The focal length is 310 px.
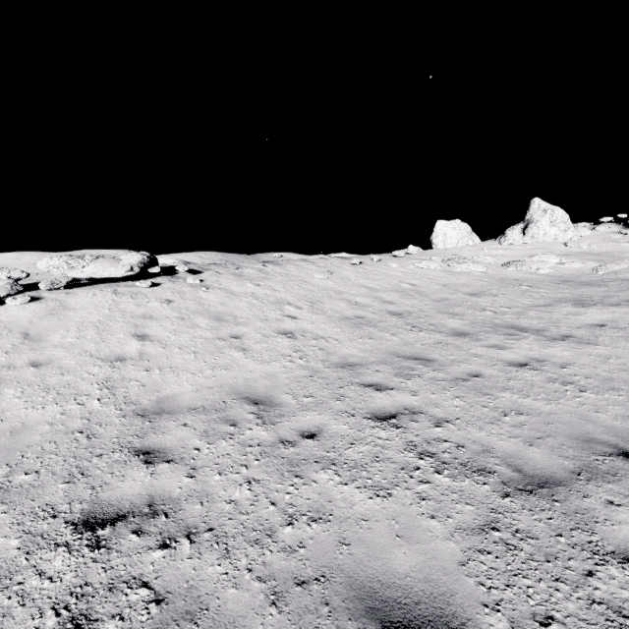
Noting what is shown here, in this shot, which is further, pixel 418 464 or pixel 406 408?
pixel 406 408

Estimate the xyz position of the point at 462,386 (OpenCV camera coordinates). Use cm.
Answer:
(303, 148, 644)

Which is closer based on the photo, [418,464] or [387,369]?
[418,464]

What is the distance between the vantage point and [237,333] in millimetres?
8602

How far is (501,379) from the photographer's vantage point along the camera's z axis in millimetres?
6727

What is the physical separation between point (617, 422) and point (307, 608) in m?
5.69

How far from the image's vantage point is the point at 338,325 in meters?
9.59

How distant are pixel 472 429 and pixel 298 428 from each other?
282cm

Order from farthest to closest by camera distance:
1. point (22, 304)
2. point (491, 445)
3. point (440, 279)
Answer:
point (440, 279)
point (22, 304)
point (491, 445)

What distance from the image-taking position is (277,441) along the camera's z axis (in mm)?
4844

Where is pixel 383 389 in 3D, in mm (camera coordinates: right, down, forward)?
(1394, 1513, 6328)

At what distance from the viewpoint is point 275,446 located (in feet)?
15.5

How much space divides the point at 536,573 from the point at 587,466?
211cm

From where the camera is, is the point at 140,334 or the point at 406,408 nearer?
the point at 406,408

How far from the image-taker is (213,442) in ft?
15.8

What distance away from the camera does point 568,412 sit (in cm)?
553

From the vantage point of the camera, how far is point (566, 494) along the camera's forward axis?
150 inches

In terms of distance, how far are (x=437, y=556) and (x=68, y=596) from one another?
3441 mm

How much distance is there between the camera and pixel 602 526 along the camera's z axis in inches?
133

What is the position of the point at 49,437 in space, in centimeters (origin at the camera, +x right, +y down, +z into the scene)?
(-404, 188, 479)

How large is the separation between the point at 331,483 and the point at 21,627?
10.0ft

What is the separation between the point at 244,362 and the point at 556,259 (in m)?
16.6

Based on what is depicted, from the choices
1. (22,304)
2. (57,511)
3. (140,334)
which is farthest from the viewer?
(22,304)
